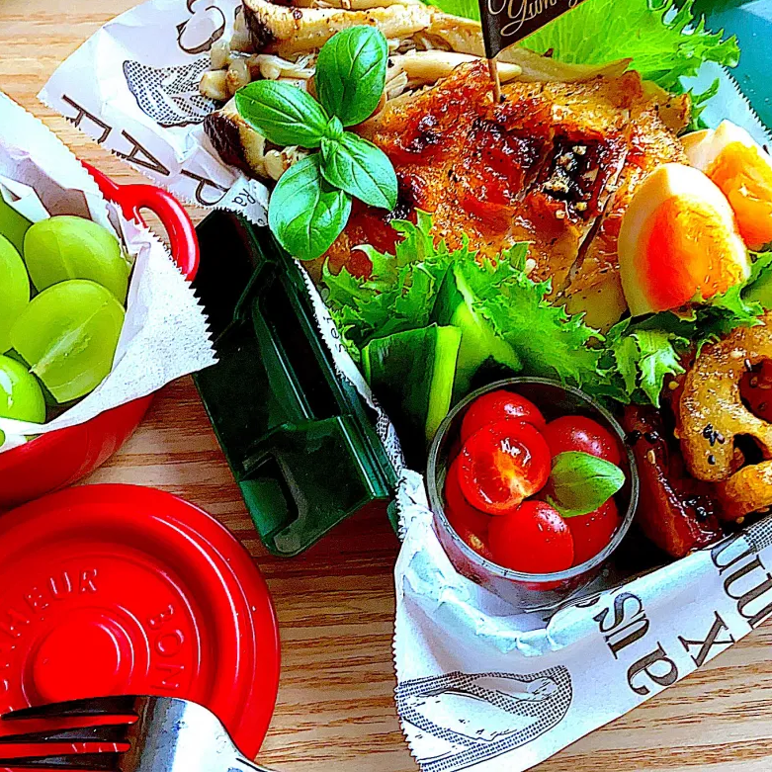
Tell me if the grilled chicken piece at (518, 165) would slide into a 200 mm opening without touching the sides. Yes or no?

yes

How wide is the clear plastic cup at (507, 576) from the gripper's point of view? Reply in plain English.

The breadth of the clear plastic cup at (507, 576) is about 57 mm.

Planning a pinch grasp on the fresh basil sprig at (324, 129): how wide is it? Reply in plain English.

The width across the fresh basil sprig at (324, 129) works out to 44 mm.

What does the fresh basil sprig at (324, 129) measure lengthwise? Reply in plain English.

The actual length of the fresh basil sprig at (324, 129) is close to 66 mm.

